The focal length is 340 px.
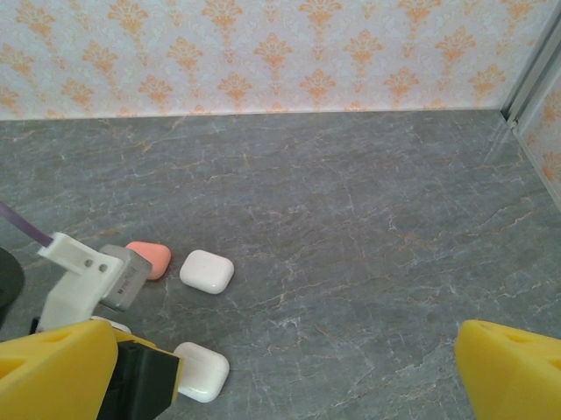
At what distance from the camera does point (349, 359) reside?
1.132 ft

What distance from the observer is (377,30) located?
515 millimetres

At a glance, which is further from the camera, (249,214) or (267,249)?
(249,214)

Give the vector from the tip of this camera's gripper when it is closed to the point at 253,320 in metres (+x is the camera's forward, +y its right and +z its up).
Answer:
(0.281, -0.033, -0.089)

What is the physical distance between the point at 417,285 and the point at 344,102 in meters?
0.358

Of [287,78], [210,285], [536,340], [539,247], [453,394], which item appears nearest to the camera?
[536,340]

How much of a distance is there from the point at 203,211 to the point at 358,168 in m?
0.233

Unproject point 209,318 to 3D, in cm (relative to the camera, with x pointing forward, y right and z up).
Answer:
(37.9, -8.3, -12.3)

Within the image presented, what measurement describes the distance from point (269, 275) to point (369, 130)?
0.301 metres

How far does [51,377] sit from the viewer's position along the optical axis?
0.229 ft

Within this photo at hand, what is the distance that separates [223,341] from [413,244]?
0.825 feet

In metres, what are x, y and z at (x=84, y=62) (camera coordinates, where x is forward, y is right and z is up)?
(0.565, -0.332, 0.241)

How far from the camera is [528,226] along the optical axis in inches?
17.01

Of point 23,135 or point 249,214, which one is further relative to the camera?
point 23,135

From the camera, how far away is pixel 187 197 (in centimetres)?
48.9

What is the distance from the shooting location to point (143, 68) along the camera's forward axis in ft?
1.872

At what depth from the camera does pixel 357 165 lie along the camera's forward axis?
51.2 cm

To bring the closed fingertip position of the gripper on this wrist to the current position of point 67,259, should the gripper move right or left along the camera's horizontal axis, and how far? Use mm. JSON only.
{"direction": "left", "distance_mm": 149}

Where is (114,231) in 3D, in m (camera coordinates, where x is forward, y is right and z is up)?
(0.458, -0.228, -0.033)

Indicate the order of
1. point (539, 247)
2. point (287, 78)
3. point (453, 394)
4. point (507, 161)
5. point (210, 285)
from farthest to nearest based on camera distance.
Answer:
1. point (287, 78)
2. point (507, 161)
3. point (539, 247)
4. point (210, 285)
5. point (453, 394)

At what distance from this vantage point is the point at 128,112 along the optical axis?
25.08 inches

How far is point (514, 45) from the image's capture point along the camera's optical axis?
0.524m

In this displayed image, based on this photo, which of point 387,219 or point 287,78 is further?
point 287,78

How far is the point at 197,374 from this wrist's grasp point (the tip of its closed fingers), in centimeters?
27.5

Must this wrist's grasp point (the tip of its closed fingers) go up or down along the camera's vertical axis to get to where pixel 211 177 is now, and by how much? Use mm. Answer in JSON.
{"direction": "up", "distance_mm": 80}

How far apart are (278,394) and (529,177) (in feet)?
1.462
